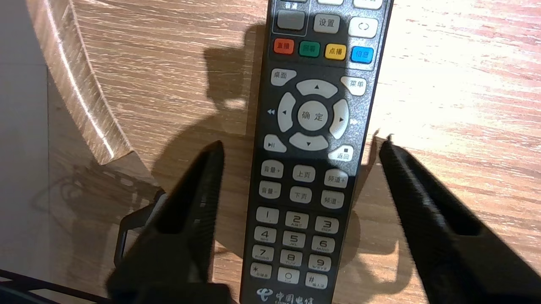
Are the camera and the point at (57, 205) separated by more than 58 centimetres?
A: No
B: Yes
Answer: B
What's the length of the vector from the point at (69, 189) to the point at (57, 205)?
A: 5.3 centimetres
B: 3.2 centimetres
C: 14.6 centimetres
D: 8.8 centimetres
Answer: D
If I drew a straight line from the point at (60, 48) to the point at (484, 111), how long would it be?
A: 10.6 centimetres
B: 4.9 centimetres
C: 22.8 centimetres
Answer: C
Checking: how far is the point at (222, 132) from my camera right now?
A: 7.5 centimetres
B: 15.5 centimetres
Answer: B
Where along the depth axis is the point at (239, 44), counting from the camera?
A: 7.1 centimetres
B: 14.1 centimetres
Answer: B
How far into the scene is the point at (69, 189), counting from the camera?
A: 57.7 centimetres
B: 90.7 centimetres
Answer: B
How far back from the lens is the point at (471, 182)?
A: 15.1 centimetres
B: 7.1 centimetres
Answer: A
